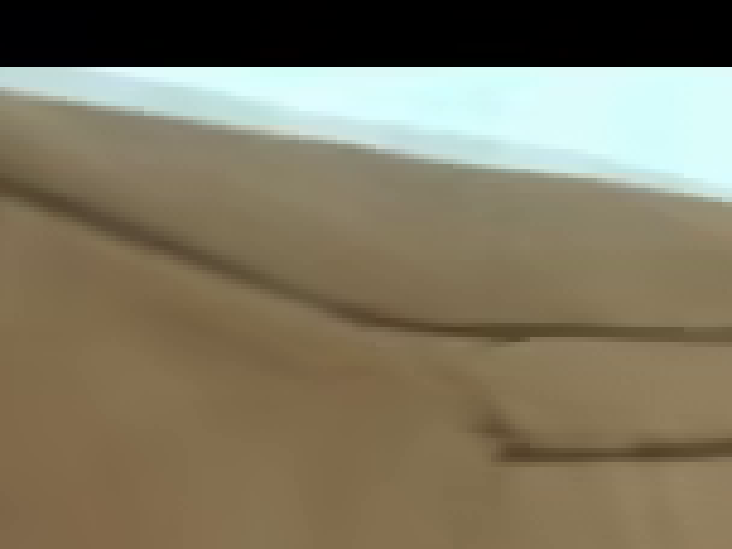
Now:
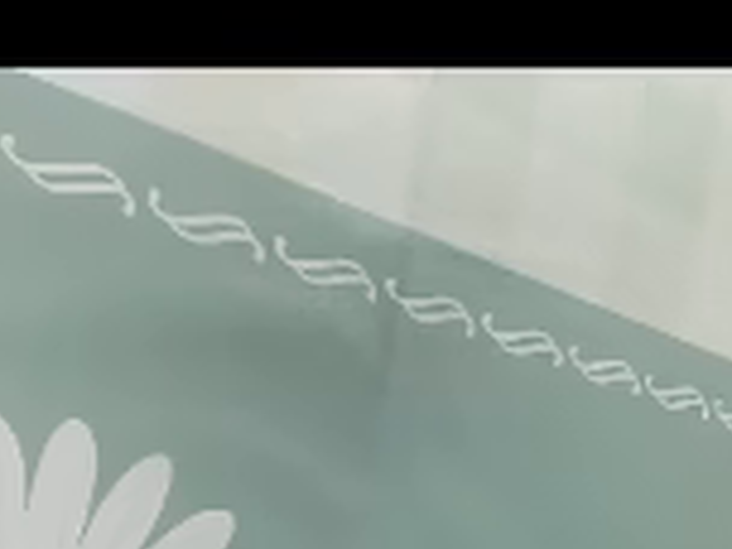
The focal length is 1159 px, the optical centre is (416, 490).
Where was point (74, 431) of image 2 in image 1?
out of view
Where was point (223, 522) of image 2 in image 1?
out of view
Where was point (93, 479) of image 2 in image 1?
out of view
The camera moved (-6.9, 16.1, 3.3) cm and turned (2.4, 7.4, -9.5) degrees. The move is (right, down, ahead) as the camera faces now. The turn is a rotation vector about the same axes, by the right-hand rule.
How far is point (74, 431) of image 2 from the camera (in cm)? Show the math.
In image 1: out of view, so can't triangulate
Depth by eye ≈ 26.2 cm
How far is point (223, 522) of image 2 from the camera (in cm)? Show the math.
In image 1: out of view, so can't triangulate
Depth by eye ≈ 28.5 cm
